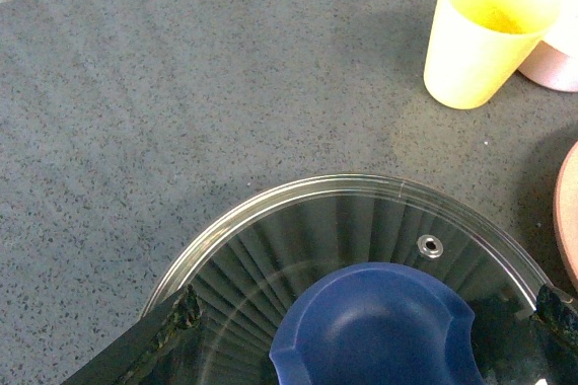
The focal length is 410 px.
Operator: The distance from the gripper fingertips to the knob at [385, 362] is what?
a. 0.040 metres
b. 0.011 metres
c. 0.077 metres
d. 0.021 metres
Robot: d
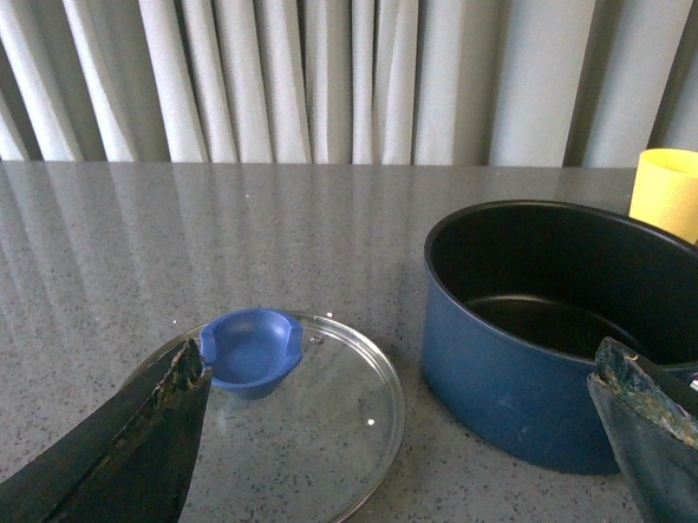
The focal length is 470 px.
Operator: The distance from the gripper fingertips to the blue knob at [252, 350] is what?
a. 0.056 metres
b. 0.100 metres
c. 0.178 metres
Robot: c
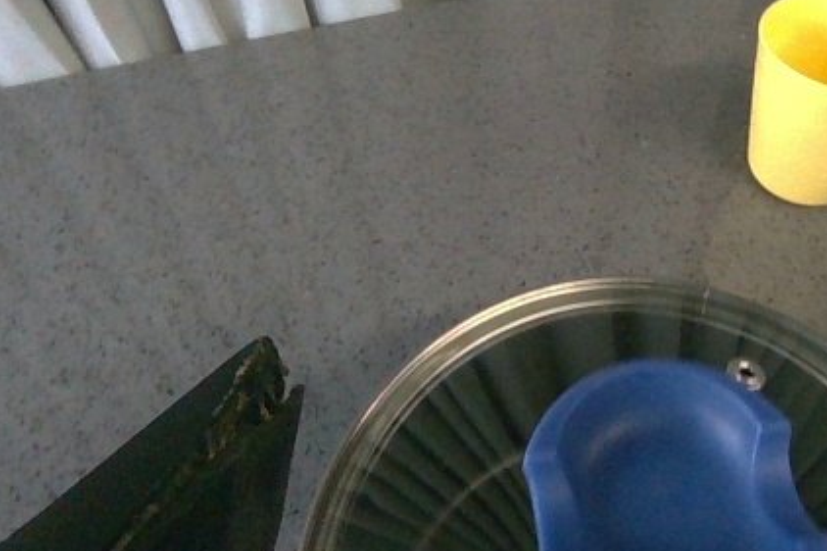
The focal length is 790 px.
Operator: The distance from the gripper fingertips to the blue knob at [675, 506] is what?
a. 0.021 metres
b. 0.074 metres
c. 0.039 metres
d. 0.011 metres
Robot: b
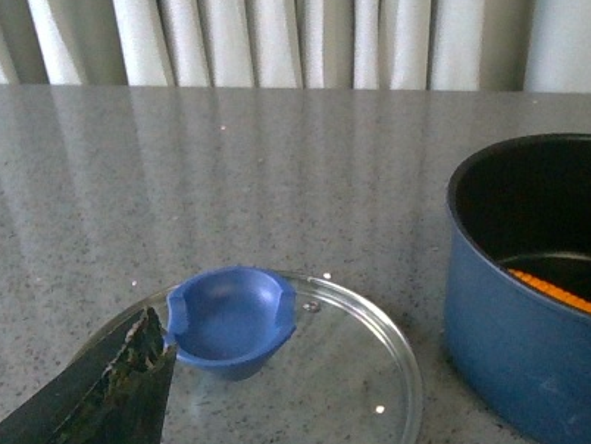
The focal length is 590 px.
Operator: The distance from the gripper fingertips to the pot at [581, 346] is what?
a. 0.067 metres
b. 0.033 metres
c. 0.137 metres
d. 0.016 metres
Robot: c
